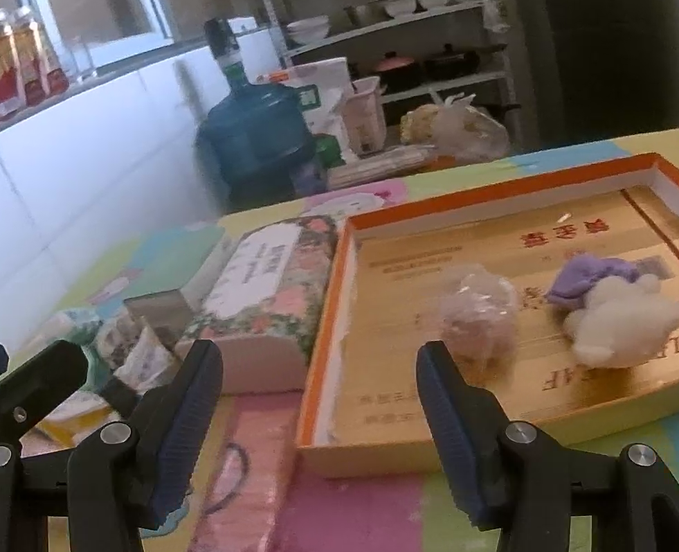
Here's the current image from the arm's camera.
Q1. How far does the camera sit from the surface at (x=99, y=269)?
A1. 56.8 centimeters.

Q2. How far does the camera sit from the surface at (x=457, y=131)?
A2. 100.5 centimeters.

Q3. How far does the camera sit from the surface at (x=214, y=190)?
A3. 105.3 centimeters.

